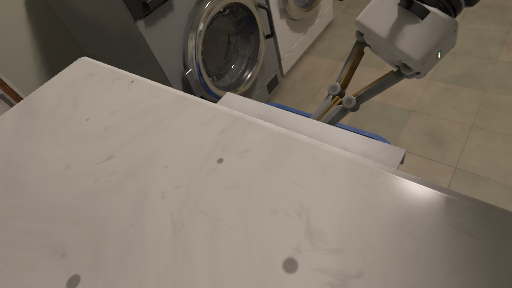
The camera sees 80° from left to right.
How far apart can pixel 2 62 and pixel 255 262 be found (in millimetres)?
1432

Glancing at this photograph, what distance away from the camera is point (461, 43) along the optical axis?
1565 mm

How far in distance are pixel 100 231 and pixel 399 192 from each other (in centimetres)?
28.4

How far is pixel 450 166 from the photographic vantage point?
3.813 ft

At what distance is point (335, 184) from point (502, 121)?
1.339 m

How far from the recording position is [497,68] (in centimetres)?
140.8

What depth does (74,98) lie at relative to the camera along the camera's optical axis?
18.55 inches

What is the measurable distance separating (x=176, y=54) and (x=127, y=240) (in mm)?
868

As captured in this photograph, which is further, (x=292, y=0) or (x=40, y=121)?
(x=292, y=0)

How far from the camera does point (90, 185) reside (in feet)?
1.134

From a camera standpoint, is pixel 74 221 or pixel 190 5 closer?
pixel 74 221

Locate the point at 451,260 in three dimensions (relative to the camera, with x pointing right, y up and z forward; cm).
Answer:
(14.0, -8.3, 21.7)

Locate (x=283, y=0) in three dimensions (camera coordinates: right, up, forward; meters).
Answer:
(0.128, 0.669, 1.414)

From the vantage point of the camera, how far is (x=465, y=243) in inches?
8.72

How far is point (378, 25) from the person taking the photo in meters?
0.353

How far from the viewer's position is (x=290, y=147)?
31.4cm

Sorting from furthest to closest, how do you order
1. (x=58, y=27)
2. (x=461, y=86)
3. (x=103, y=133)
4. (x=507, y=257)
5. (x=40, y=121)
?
(x=461, y=86)
(x=58, y=27)
(x=40, y=121)
(x=103, y=133)
(x=507, y=257)

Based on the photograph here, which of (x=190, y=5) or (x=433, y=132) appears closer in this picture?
(x=190, y=5)

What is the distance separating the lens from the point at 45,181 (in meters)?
0.367

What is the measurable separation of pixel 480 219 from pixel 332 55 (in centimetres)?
164.1

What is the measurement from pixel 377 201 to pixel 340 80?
0.186m

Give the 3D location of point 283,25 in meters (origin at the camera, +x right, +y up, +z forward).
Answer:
(0.139, 0.599, 1.534)

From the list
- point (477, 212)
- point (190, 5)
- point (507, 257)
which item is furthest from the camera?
point (190, 5)
